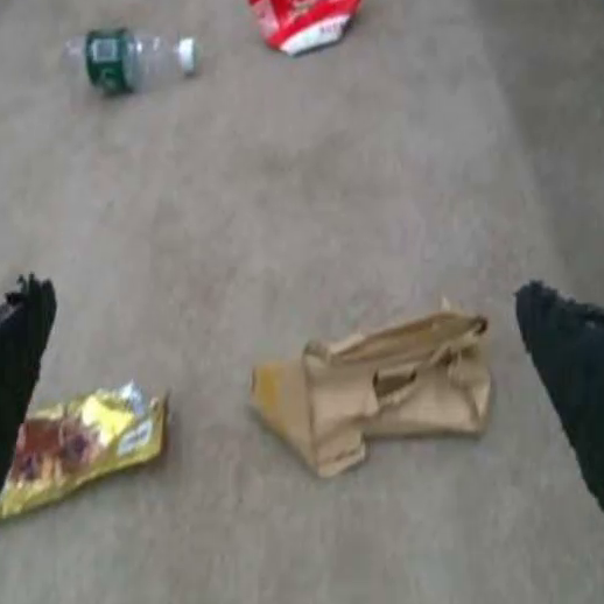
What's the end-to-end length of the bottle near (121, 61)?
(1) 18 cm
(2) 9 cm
1
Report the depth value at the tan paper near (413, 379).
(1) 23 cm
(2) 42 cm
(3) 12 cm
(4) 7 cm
2
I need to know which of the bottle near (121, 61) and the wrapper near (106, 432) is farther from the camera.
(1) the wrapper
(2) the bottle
2
